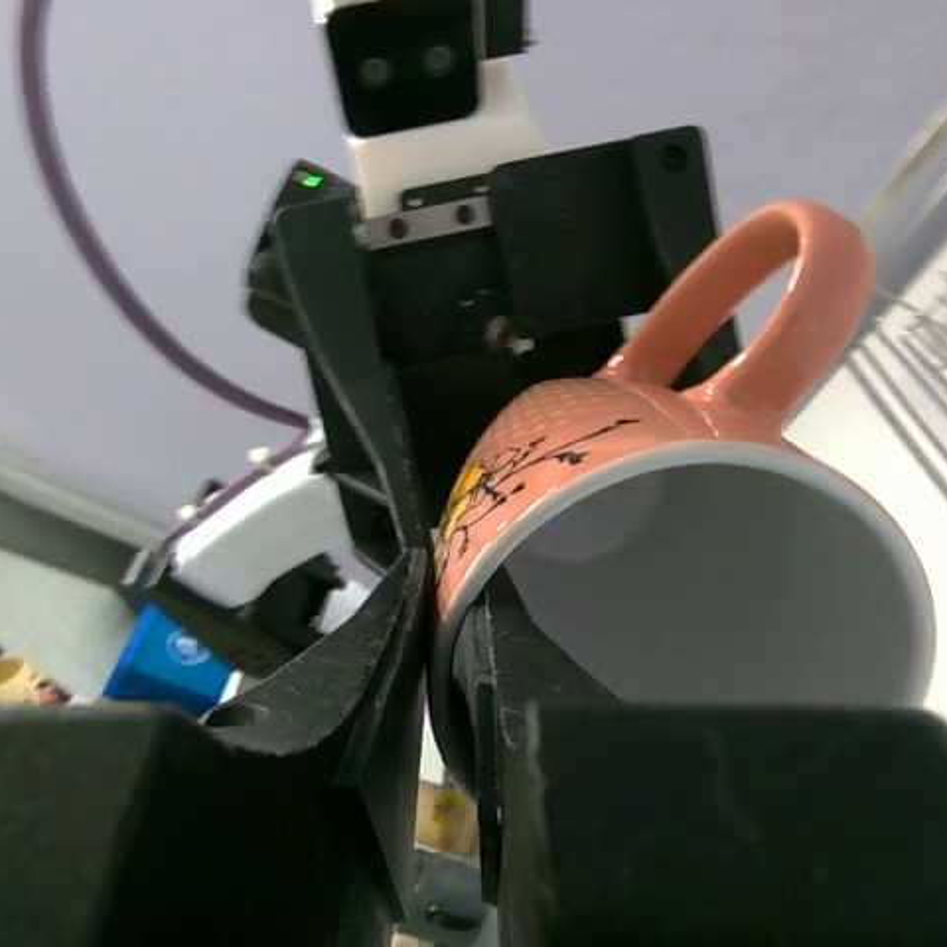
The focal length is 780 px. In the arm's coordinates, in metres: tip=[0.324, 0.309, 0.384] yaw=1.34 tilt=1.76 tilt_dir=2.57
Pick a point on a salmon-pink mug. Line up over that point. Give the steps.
Salmon-pink mug: pixel (691, 557)
Going straight down, the gripper lands at: (715, 686)
Offset right in the picture ≈ 0.012 m (measured in the arm's xy plane; from this camera angle, the point appears left of the landing spot)
Offset up in the picture ≈ 0.029 m
Picture right, in the arm's axes = (cos(yaw), sin(yaw)) = (cos(1.34), sin(1.34)) = (0.229, 0.973)
Picture up, in the arm's axes = (-sin(yaw), cos(yaw)) = (-0.973, 0.229)
Move = offset right * picture right + offset up * picture up = 0.012 * (0.229, 0.973) + 0.029 * (-0.973, 0.229) = (-0.025, 0.018) m
Target = tip + move = (0.324, 0.309) + (-0.025, 0.018) = (0.299, 0.327) m
Distance to move = sqrt((-0.025)^2 + 0.018^2) = 0.031 m
Lined up before moving (within 0.02 m)? 0.031 >= 0.02, so no
